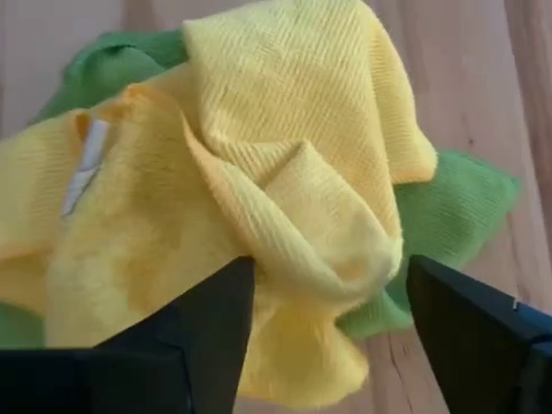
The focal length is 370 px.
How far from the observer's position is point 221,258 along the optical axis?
0.380 feet

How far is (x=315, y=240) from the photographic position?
111 mm

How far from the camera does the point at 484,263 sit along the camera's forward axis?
0.176 metres

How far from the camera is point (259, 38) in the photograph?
12.8 centimetres

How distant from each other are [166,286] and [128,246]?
0.061 feet

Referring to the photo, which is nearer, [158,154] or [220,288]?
[220,288]

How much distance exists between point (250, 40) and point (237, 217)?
0.062 m

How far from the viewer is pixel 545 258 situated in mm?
175

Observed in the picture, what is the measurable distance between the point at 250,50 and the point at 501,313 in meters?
0.107

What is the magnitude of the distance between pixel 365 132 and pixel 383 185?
0.066 feet

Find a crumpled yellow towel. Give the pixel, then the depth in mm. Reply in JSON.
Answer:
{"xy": [269, 150], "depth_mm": 122}

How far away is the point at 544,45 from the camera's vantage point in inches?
7.50

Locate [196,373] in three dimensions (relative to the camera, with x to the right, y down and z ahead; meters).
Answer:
(-0.013, 0.028, 0.063)

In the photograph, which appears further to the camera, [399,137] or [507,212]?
[507,212]

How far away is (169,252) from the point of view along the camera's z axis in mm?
122

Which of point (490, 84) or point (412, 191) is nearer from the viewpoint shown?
point (412, 191)

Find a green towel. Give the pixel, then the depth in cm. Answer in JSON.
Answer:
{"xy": [454, 207], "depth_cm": 16.4}

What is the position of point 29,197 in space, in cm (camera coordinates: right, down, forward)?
(-9.1, -0.4, 14.3)

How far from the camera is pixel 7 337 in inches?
6.49
